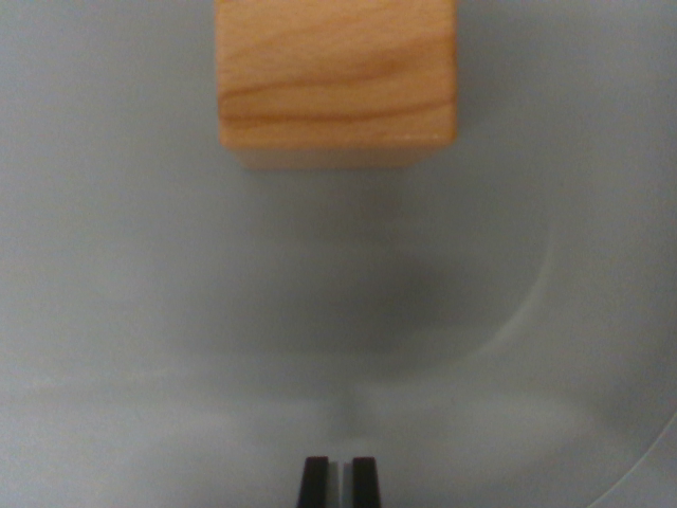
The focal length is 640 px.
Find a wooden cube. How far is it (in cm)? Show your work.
Pixel: (336, 74)
Edges: (217, 84), (457, 84)
Apparent size = 457 - 217 = 240 px
Physical size ≈ 4.4 cm
Depth = focal length × physical size / apparent size = 640 × 4.4 / 240 = 11.7 cm
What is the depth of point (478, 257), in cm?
16.7
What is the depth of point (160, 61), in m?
0.156
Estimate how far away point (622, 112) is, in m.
0.168
